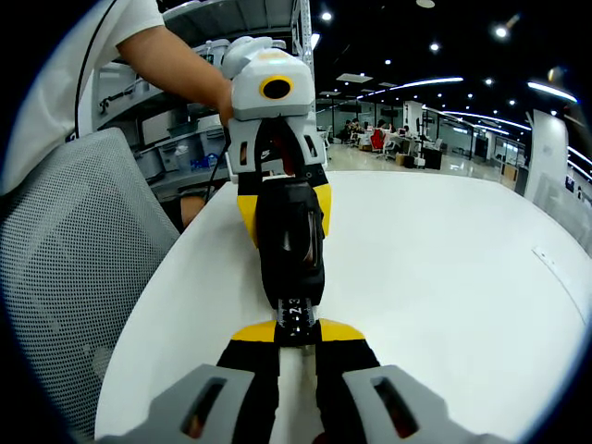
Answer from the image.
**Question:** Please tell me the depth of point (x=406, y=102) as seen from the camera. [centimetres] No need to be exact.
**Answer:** 433 cm

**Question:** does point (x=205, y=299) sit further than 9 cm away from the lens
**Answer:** yes

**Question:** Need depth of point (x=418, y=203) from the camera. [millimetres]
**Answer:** 308 mm

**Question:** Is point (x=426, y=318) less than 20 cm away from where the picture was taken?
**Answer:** yes

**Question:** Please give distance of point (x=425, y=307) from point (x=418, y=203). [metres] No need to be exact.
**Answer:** 0.24 m

